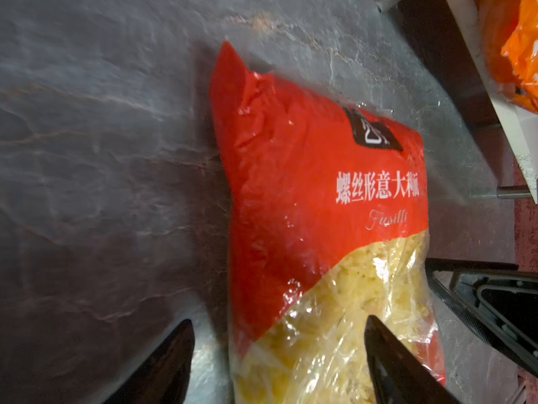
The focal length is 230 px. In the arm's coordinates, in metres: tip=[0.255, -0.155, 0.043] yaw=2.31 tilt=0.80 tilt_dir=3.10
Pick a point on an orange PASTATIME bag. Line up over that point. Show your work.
Orange PASTATIME bag: at (537, 32)
Spot straight below the gripper: (277, 331)
Gap right in the image: about 0.185 m
Gap up in the image: about 0.168 m
Image right, in the arm's axes = (cos(yaw), sin(yaw)) = (cos(2.31), sin(2.31)) = (-0.674, 0.739)
Image up, in the arm's axes = (-sin(yaw), cos(yaw)) = (-0.739, -0.674)
Move = gap right * image right + gap up * image up = 0.185 * (-0.674, 0.739) + 0.168 * (-0.739, -0.674) = (-0.249, 0.023) m
Target = tip + move = (0.255, -0.155) + (-0.249, 0.023) = (0.006, -0.132) m
Length of the move = sqrt((-0.249)^2 + 0.023^2) = 0.250 m
Lined up before moving (within 0.02 m)? 0.250 >= 0.02, so no
